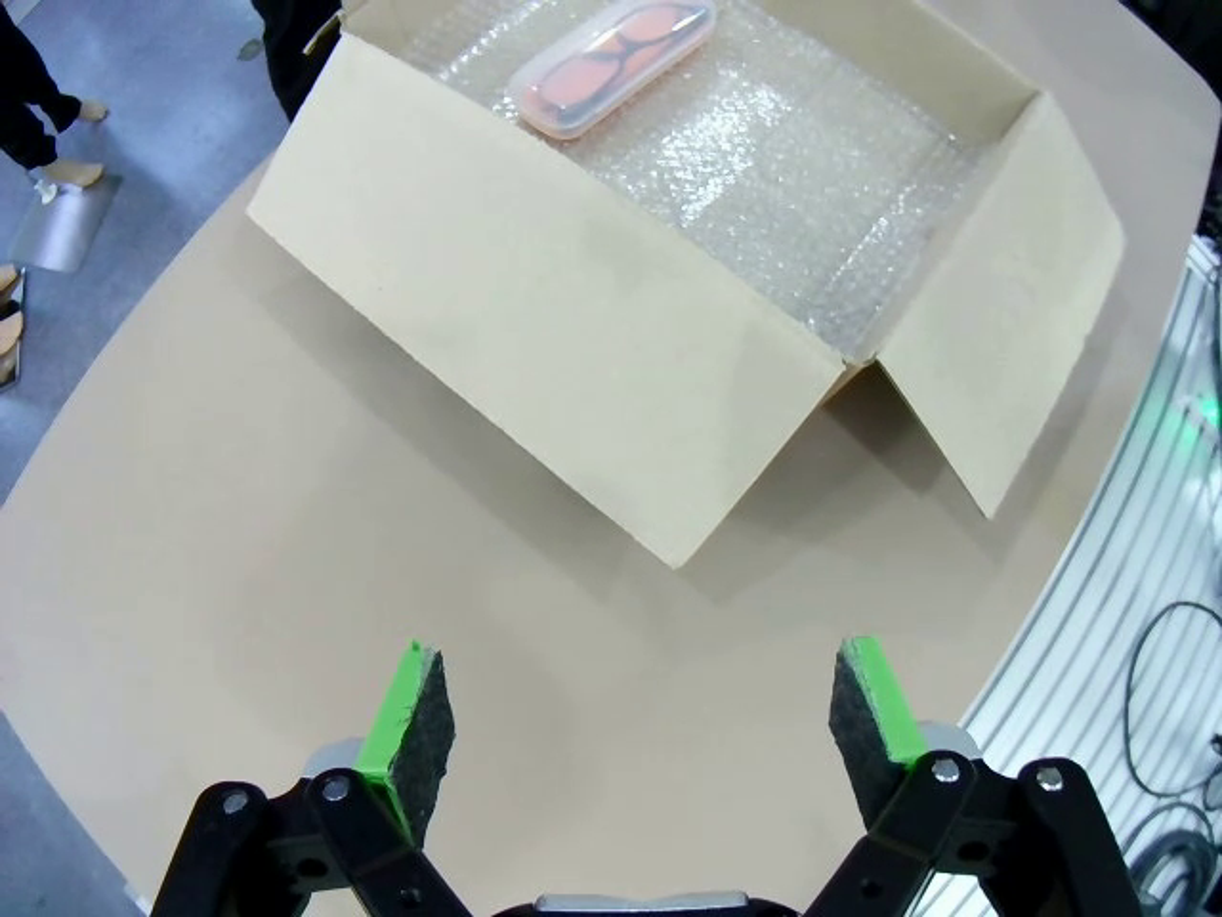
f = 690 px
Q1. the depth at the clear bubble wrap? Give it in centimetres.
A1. 40.9 centimetres

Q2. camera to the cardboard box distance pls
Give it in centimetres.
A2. 32.0 centimetres

